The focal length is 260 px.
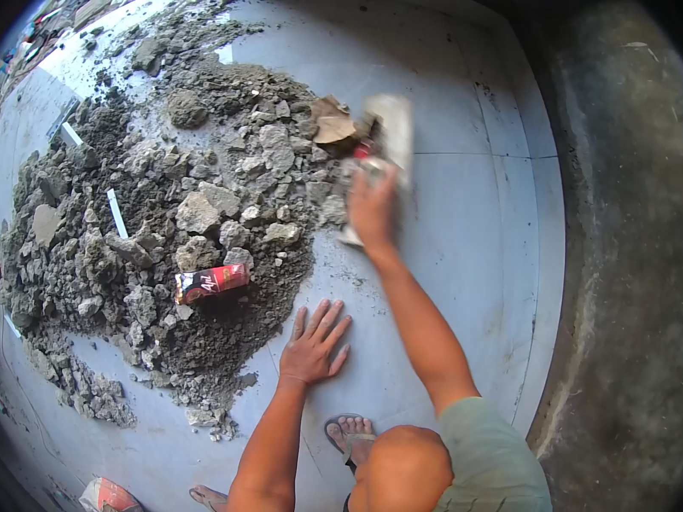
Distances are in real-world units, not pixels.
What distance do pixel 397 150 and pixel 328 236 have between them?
0.632 ft

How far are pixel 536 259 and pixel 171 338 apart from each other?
37.19 inches

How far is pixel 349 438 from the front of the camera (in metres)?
0.48

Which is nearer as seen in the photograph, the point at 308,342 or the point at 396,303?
the point at 396,303

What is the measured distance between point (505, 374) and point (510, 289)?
0.32m

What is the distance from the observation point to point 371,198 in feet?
1.18

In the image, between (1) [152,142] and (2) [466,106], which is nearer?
(1) [152,142]

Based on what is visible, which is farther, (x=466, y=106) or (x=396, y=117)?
(x=466, y=106)

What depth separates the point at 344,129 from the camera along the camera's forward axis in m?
0.39

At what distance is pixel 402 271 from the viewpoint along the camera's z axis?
1.148 feet

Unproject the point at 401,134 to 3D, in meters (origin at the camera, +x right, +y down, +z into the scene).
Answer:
(0.104, -0.214, 0.418)

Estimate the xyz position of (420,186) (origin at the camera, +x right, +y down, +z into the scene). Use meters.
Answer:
(0.157, -0.141, 0.499)

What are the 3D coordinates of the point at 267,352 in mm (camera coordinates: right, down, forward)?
(-138, 178, 453)

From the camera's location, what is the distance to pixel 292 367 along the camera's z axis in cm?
44.3

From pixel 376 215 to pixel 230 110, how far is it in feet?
1.00

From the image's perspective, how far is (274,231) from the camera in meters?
0.40

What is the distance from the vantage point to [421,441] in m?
0.21

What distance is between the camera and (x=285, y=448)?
27.4 cm

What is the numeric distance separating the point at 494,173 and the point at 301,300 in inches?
21.62

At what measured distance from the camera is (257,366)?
1.476 ft

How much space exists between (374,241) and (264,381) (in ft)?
1.12
